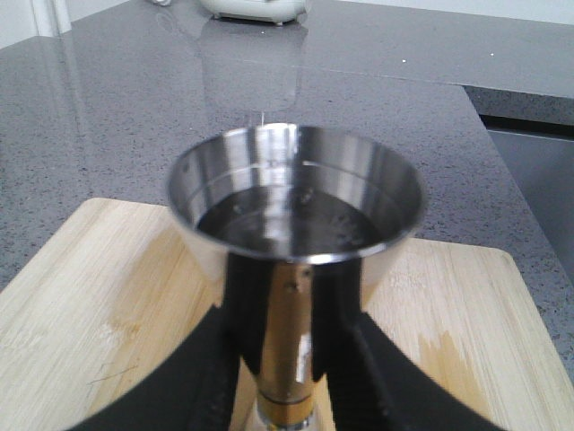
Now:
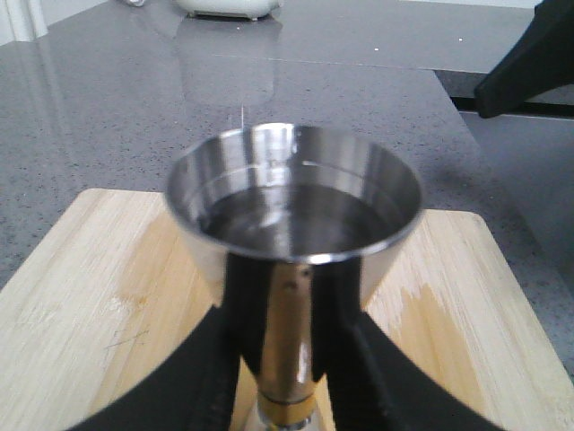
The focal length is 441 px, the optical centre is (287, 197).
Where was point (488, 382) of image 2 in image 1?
out of view
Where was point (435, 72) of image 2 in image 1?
[464, 88]
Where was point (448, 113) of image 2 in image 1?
[477, 133]
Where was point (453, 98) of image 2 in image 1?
[482, 116]
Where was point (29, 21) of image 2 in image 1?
[53, 16]
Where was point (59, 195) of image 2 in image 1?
[63, 201]
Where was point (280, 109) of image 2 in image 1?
[300, 120]
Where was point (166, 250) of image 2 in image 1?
[166, 271]
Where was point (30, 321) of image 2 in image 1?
[13, 346]
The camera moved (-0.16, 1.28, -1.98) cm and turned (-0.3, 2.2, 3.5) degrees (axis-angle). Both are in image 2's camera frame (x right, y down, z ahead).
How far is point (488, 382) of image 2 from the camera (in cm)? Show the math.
In image 1: out of view, so can't triangulate
Depth ≈ 19.8 cm
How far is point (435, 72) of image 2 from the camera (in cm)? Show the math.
In image 1: (464, 88)
Lens distortion: small
Without the rotation = (464, 88) rotated by (0.3, -2.2, -3.5) degrees = (438, 77)
Disparity in y = 77 - 72 = 5 px, too small to triangulate
Depth ≈ 67.1 cm
